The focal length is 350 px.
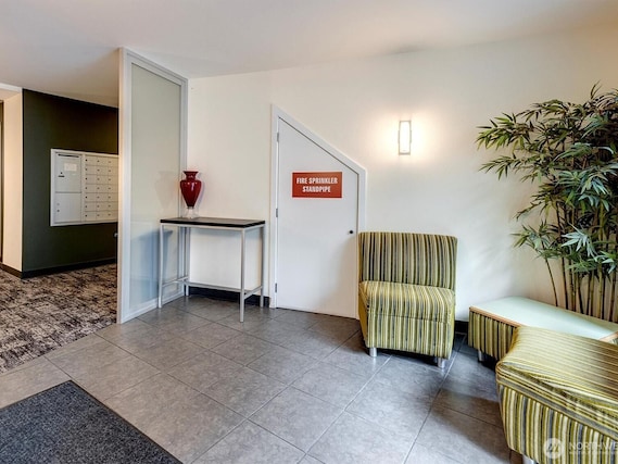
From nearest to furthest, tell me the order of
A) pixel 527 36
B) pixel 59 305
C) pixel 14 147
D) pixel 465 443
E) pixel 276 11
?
pixel 465 443 → pixel 276 11 → pixel 527 36 → pixel 59 305 → pixel 14 147

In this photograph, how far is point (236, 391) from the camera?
2.19 m

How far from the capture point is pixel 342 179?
138 inches

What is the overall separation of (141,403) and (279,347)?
1.12 metres

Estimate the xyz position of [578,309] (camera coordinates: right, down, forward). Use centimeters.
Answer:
(208, 60, 279)

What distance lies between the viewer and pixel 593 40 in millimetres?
2788

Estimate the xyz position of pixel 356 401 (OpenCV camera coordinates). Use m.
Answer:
(0.29, 1.03, 2.14)

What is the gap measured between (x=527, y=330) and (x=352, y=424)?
3.76 feet

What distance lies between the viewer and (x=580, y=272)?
2.66 metres

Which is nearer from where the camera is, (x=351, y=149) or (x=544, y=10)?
(x=544, y=10)

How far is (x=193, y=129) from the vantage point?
13.3 feet

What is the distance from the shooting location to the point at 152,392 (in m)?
2.14

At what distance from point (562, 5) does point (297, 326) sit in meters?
3.18

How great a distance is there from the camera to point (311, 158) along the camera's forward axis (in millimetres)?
3613

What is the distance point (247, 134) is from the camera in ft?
12.5

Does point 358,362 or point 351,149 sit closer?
point 358,362

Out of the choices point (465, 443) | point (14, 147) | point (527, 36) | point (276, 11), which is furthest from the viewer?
point (14, 147)

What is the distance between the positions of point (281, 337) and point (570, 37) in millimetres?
3368

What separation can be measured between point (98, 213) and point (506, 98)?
5.63 metres

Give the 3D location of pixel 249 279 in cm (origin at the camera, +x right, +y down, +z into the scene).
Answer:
(-68, 54, 394)

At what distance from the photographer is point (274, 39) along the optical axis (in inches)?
116

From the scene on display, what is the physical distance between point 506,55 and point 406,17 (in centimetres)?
102

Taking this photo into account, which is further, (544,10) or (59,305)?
(59,305)
